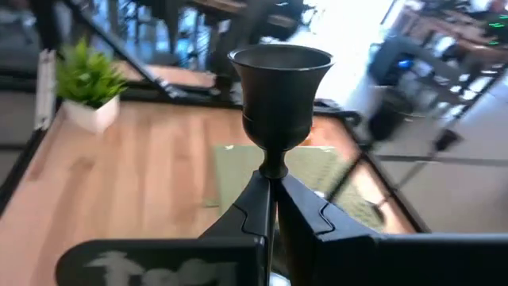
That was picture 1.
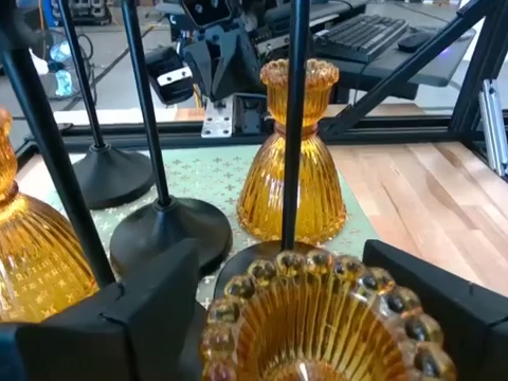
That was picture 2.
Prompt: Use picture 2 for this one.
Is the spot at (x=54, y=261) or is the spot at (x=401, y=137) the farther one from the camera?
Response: The spot at (x=401, y=137).

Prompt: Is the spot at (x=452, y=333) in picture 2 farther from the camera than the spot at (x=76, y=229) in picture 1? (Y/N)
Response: N.

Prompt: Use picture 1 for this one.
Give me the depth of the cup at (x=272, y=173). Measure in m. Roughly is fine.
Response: 0.10 meters.

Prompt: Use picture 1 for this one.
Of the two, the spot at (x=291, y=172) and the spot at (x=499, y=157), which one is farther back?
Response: The spot at (x=499, y=157).

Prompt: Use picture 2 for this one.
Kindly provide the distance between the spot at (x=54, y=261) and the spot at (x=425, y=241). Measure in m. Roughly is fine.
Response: 0.38 meters.

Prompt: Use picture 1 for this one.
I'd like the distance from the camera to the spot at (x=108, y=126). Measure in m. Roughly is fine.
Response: 0.55 meters.

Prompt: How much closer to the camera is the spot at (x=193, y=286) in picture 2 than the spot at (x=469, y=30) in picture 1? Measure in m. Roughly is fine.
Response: 2.94 meters.

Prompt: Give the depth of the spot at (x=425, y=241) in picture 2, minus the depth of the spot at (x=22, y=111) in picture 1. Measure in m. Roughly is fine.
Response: -0.12 meters.

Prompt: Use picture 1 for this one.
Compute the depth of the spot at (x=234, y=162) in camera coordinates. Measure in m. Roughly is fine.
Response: 0.37 meters.

